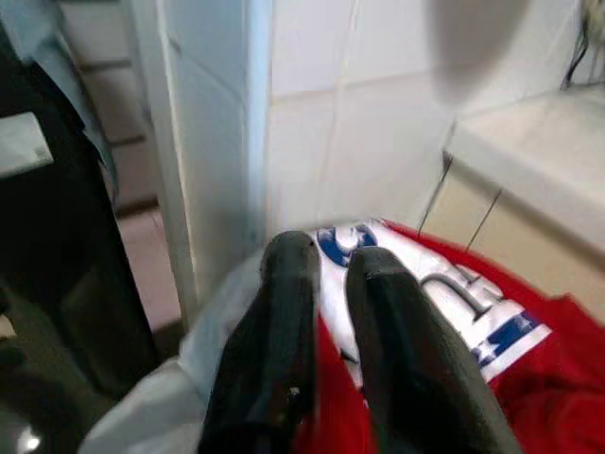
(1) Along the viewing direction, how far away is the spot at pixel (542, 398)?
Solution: 19.6 cm
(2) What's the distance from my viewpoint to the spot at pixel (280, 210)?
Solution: 28.9 cm
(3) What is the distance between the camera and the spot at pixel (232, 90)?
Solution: 22.8 cm
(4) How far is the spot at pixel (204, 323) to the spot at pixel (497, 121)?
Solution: 33.8 cm
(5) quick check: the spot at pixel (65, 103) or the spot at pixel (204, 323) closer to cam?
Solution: the spot at pixel (204, 323)
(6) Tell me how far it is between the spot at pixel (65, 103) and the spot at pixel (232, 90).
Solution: 21.9 cm
